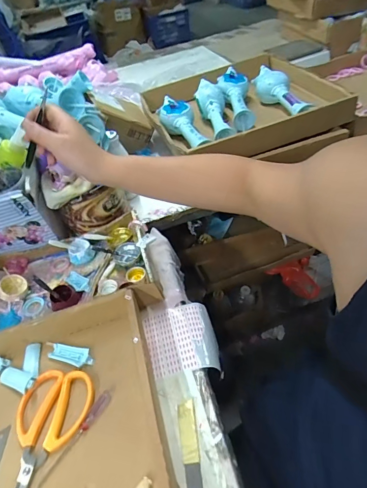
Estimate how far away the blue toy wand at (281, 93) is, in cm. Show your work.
Opposite edges: (261, 65), (301, 112)
Actual size ≈ 14.8 cm
Size in the image = sqrt((301 - 261)^2 + (112 - 65)^2) = 62 px
Focal length ≈ 340 px
Distance = focal length * actual size / size in the image = 340 * 14.8 / 62 = 81.2 cm
